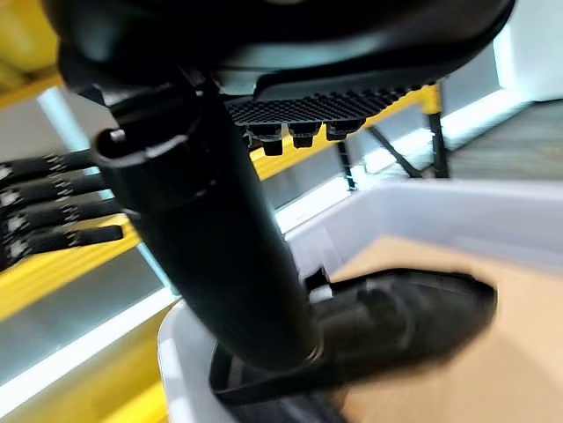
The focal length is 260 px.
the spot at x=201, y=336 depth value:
34.4 cm
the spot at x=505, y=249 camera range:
32.2 cm
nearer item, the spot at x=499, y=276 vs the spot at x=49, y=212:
The spot at x=49, y=212
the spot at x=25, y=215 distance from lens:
22.1 cm
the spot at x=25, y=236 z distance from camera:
22.2 cm
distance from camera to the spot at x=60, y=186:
22.1 cm
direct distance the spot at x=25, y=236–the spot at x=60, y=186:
5.2 cm
